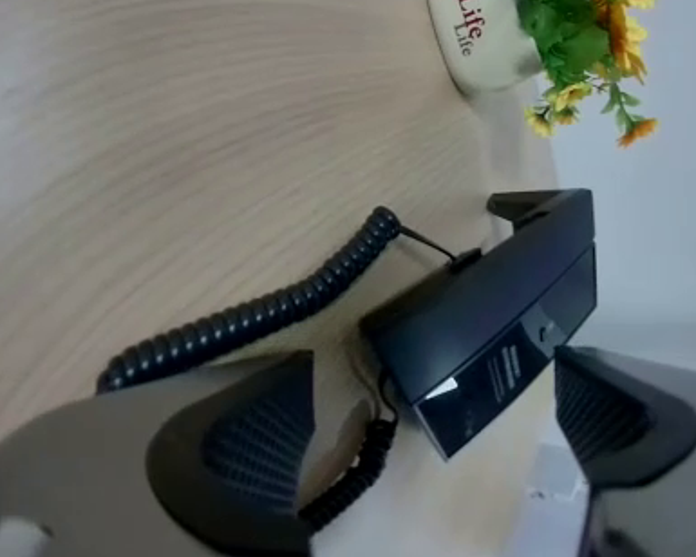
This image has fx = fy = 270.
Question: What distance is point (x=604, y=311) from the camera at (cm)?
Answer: 63.3 centimeters

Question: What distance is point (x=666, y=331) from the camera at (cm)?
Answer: 51.7 centimeters

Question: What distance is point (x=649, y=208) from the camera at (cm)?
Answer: 36.8 centimeters

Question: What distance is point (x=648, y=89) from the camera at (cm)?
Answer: 23.0 centimeters

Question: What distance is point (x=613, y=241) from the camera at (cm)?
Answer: 48.4 centimeters

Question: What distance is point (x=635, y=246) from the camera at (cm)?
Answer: 44.8 centimeters

